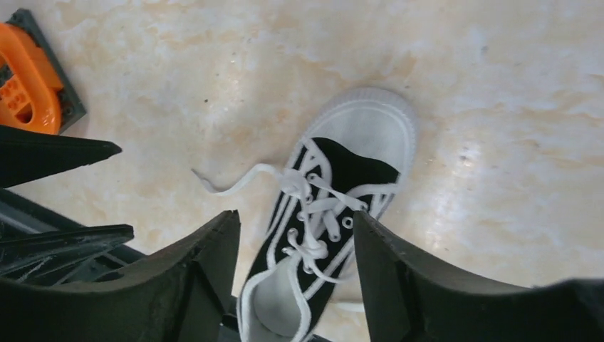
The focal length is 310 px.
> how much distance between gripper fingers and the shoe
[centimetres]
about 9.4 centimeters
